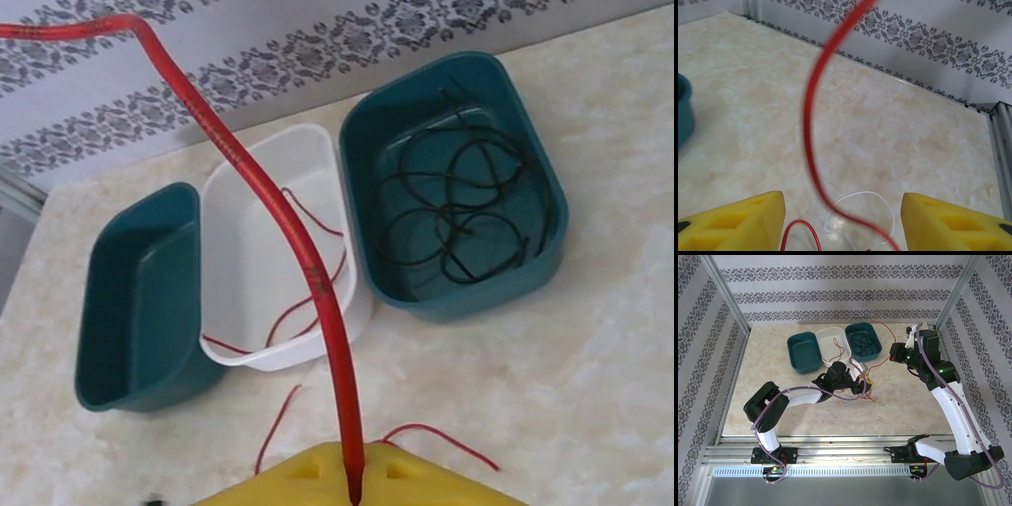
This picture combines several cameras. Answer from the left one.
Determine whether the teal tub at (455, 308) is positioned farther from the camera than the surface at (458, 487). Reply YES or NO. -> YES
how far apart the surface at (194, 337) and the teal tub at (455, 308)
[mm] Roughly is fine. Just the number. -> 234
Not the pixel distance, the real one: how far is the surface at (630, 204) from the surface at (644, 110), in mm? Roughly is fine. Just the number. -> 94
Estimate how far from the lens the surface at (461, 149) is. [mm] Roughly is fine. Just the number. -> 526
